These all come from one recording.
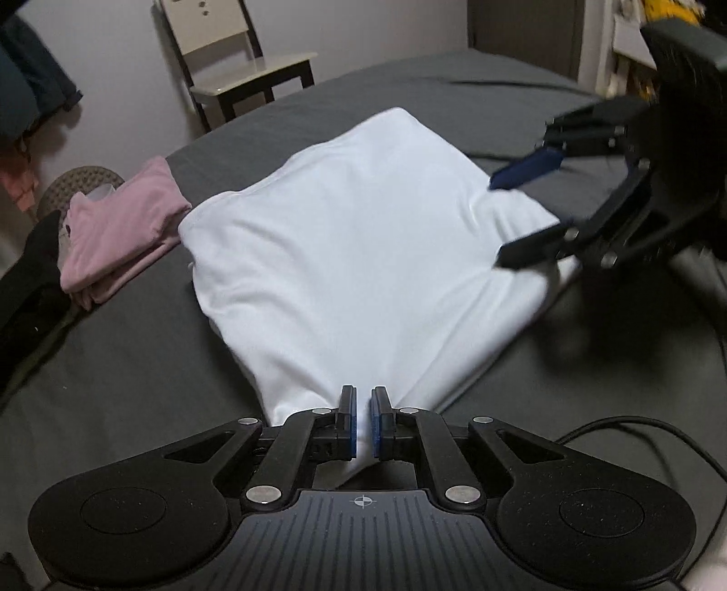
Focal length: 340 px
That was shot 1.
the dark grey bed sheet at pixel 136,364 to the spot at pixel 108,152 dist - 142.3 cm
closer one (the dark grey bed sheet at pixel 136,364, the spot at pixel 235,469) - the spot at pixel 235,469
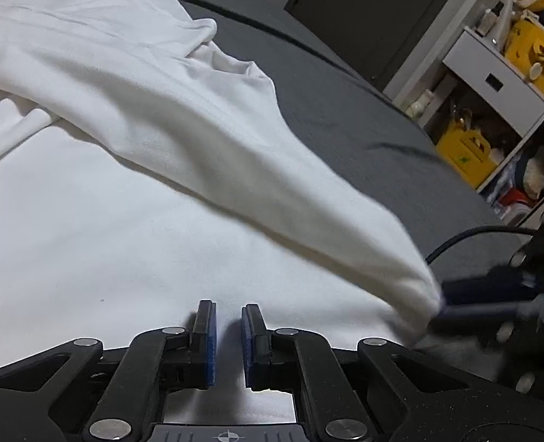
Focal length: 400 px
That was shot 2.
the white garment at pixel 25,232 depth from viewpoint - 13.2 cm
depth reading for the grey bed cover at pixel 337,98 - 42.3 cm
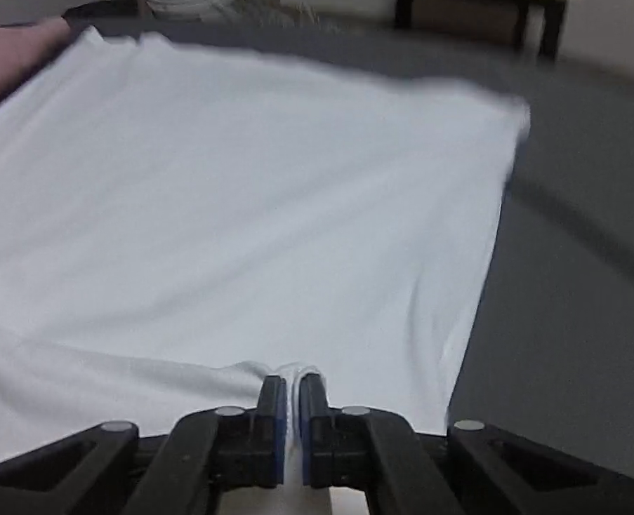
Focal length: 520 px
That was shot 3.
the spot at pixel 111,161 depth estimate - 35.1 cm
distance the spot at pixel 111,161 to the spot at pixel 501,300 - 27.8 cm
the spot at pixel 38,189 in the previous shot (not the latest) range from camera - 14.8 cm
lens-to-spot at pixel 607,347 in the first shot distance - 16.6 cm
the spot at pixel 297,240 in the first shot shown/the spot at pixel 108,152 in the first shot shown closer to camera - the spot at pixel 297,240 in the first shot shown
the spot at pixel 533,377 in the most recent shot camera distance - 24.7 cm
